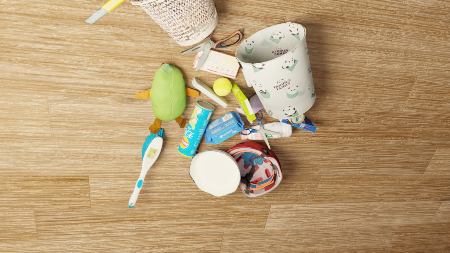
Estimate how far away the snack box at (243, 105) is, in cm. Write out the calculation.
Edges: (233, 83), (253, 120)
Physical size parallel to the image plane ~ 14.7 cm
Size in the image = sqrt((253 - 233)**2 + (120 - 83)**2) = 42 px
Focal length ~ 320 px
Distance from the camera = focal length * physical size / size in the image = 320 * 14.7 / 42 = 112.0 cm
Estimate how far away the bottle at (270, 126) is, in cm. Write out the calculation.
Edges: (240, 134), (291, 128)
Physical size parallel to the image plane ~ 20.2 cm
Size in the image = sqrt((291 - 240)**2 + (134 - 128)**2) = 51 px
Distance from the camera = focal length * physical size / size in the image = 320 * 20.2 / 51 = 126.7 cm
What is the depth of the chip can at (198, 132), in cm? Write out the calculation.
Edges: (206, 101), (183, 155)
Physical size parallel to the image plane ~ 21.8 cm
Size in the image = sqrt((206 - 183)**2 + (155 - 101)**2) = 59 px
Distance from the camera = focal length * physical size / size in the image = 320 * 21.8 / 59 = 118.2 cm
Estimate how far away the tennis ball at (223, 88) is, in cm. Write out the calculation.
Edges: (222, 77), (222, 96)
Physical size parallel to the image plane ~ 6.9 cm
Size in the image = 96 - 77 = 19 px
Distance from the camera = focal length * physical size / size in the image = 320 * 6.9 / 19 = 116.2 cm
